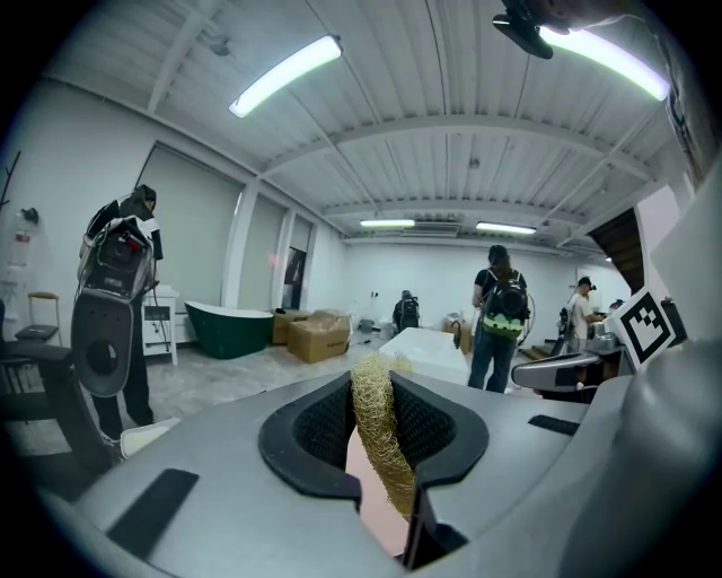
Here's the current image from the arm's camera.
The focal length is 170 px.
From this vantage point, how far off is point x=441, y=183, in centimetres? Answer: 237.2cm
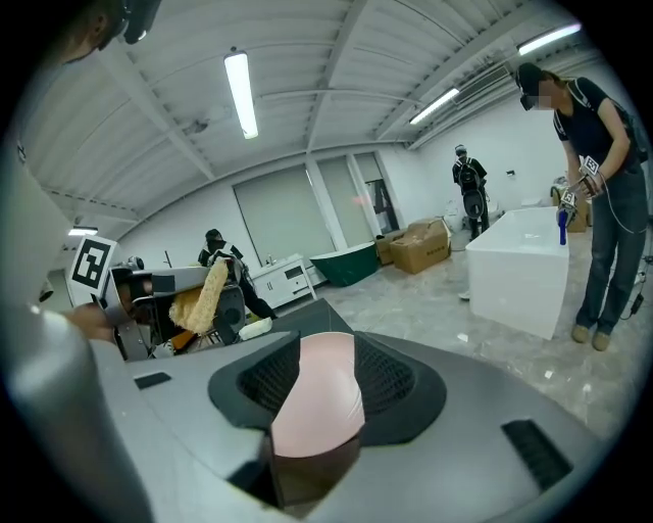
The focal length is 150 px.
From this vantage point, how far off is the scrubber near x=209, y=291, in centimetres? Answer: 15.9cm
